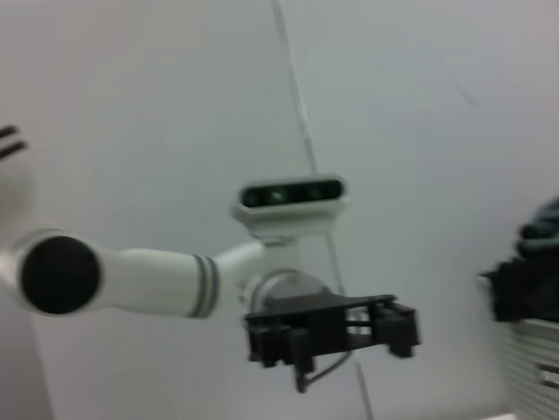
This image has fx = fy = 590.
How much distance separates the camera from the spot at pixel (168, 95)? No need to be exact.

Roughly 77 centimetres from the viewpoint.

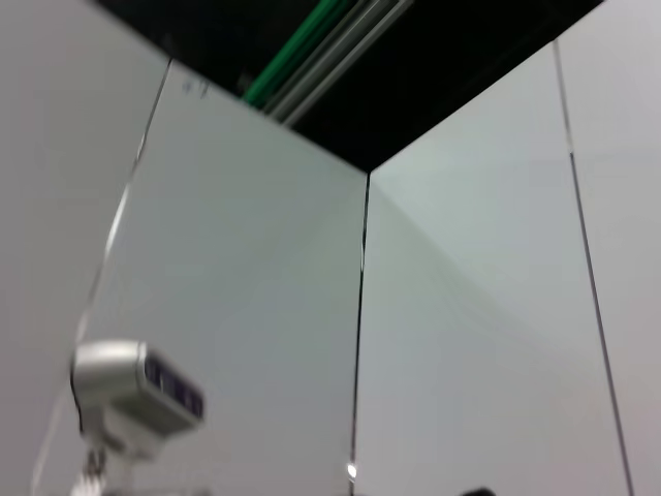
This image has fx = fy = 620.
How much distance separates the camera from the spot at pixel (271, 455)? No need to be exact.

Roughly 77 centimetres from the viewpoint.

